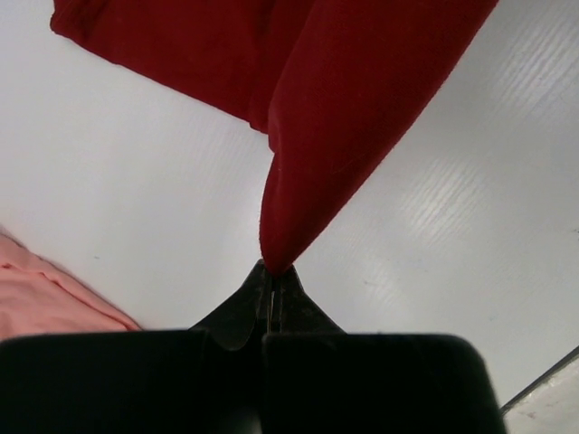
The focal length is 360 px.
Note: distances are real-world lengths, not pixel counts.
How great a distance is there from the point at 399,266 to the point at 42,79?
38.3cm

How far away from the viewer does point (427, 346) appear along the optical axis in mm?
33

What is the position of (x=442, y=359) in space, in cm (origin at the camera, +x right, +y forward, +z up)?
(1.4, 3.2, -1.2)

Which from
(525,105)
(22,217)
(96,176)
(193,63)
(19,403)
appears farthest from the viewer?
(22,217)

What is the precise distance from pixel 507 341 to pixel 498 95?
0.225 metres

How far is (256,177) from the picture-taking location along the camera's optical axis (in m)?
0.326

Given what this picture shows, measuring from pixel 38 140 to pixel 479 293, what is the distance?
0.461 metres

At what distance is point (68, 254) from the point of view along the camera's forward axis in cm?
41.2

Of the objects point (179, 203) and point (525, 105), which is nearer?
point (525, 105)

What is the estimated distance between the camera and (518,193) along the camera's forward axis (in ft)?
0.924

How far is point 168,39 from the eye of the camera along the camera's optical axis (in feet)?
0.927

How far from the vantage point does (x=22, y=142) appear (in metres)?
0.368

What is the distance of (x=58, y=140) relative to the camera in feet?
1.173

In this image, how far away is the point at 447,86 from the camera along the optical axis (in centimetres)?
26.5

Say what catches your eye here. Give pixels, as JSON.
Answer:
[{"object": "cloth", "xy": [353, 118]}]

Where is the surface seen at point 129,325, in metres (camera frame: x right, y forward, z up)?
(-0.194, 0.420, -0.123)

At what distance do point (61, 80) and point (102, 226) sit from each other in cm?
15.0

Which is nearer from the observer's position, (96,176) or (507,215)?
(507,215)
